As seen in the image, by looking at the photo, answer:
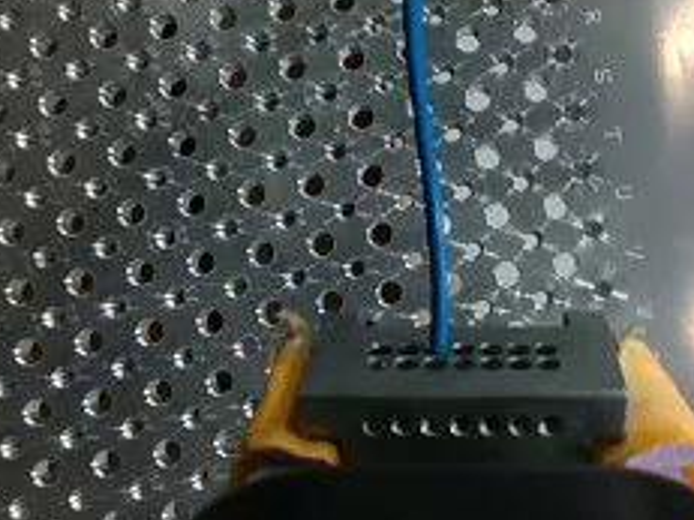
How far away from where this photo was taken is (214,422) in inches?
12.01

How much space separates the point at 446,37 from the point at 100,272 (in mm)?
139

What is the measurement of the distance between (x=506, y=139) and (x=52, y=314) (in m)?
0.162

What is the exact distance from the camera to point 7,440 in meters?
0.315

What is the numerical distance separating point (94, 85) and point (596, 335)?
0.772 ft

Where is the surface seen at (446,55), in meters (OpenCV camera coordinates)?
(0.033, -0.069, 0.300)

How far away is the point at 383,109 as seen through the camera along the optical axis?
0.302 meters

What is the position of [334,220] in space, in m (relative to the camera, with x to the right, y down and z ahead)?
(-0.004, -0.013, 0.303)

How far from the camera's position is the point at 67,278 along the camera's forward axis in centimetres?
31.3

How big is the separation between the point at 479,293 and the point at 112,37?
151 millimetres

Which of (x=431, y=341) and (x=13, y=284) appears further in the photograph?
(x=13, y=284)

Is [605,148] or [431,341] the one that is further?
[605,148]

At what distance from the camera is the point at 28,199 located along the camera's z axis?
1.035 feet

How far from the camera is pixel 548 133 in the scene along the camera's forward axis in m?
0.296

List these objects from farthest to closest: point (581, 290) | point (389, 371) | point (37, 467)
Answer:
point (37, 467)
point (581, 290)
point (389, 371)

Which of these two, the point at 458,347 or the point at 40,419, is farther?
the point at 40,419

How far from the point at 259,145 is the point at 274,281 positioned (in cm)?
4.5

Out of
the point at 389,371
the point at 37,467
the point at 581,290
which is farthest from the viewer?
the point at 37,467

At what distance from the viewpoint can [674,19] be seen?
29.3cm

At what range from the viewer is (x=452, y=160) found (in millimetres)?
299

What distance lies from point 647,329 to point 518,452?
0.195m

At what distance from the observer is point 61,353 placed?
1.022 ft

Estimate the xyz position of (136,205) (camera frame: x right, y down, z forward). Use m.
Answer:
(-0.070, -0.018, 0.315)
